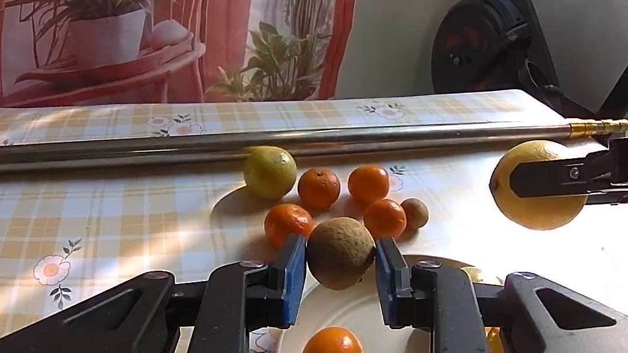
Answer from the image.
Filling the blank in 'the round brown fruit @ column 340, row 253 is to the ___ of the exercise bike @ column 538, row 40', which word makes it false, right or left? right
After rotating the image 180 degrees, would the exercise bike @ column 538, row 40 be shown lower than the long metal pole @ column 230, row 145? yes
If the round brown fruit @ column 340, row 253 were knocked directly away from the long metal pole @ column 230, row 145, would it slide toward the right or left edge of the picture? right
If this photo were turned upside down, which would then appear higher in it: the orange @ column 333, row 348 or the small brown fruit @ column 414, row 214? the orange
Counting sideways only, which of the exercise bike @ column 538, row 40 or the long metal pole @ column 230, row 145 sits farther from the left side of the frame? the exercise bike
